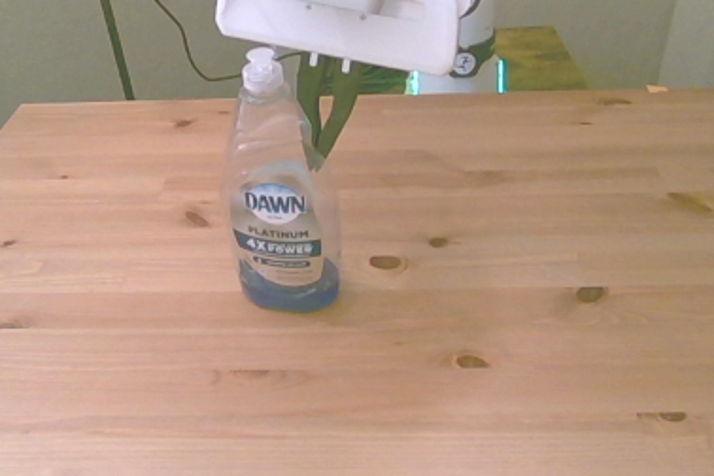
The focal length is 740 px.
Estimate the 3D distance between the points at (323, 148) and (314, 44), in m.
0.085
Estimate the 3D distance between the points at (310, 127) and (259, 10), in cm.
10.2
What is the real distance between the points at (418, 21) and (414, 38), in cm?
1.3
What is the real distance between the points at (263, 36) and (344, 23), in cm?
6.7
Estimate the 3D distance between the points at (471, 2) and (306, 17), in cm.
12.8
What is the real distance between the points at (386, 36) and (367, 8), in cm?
2.6
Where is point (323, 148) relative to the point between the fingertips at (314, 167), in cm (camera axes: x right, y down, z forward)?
0.8, -1.6, -1.6
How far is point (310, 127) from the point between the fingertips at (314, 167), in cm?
3.7
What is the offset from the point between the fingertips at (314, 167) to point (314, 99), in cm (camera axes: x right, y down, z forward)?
0.1, -5.5, -2.2
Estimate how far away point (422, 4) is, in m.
0.564
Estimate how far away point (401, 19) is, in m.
0.567
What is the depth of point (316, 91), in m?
0.597
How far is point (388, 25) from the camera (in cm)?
56.9
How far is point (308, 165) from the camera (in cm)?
61.0
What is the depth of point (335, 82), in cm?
59.3
